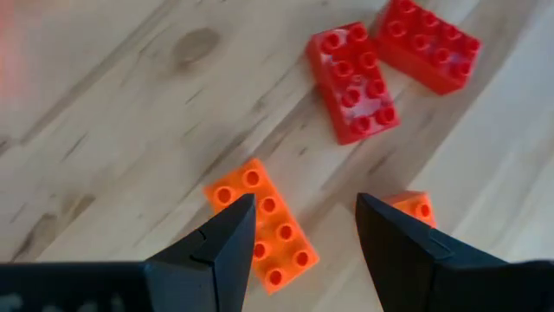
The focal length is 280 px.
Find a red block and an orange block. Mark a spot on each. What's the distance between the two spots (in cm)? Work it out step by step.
Red block: at (341, 55), depth ≈ 15.4 cm
Orange block: at (286, 256), depth ≈ 14.2 cm
Gap across the image ≈ 11.1 cm
Depth gap = 15.4 − 14.2 = 1.2 cm
Straight-line distance = √(gap across the image² + depth gap²) = √(11.1² + 1.2²) = 11.2 cm
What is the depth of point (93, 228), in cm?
14.5
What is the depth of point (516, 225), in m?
0.192
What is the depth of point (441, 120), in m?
0.185
